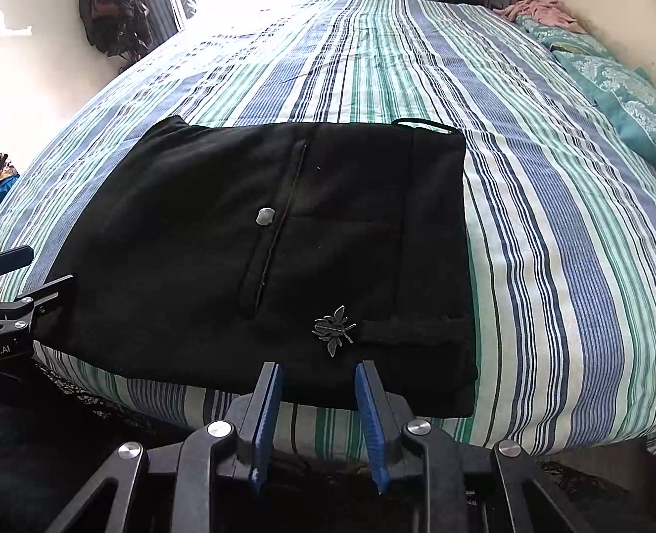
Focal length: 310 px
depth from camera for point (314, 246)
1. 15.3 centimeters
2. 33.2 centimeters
1. 15.3 centimeters
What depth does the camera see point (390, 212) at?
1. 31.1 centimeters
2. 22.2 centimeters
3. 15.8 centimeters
3. 15.8 centimeters
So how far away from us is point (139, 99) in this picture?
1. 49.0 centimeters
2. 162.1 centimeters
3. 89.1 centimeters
1. 49.0 centimeters
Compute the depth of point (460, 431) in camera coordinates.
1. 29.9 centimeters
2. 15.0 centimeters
2. 15.0 centimeters
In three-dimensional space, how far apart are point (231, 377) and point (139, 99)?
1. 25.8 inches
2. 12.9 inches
1. 25.8 inches
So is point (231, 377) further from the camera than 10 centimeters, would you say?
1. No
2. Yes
2. Yes
